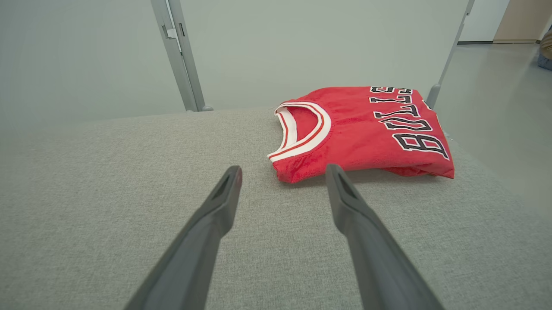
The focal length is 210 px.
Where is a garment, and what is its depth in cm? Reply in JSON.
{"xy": [359, 128], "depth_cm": 25.7}
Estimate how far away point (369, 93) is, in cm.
31.6
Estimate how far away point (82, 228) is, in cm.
21.3
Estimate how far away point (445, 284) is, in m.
0.165
